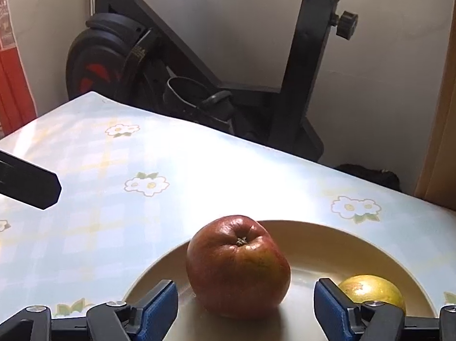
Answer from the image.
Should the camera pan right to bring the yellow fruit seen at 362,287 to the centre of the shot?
Yes.
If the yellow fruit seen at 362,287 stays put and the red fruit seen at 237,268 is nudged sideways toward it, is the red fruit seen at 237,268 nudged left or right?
Right.
